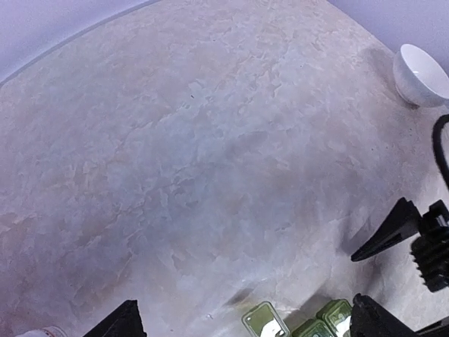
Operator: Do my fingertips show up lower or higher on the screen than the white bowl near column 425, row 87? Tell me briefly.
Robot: The fingertips are lower in the photo.
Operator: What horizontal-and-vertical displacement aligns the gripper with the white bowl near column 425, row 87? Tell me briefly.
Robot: Approximately 26.6 cm right and 7.4 cm up.
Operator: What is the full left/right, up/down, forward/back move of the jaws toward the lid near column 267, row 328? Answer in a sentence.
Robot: That's 1.9 cm right, 10.8 cm down and 6.3 cm forward.
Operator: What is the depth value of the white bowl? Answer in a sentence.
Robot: That's 31.2 cm.
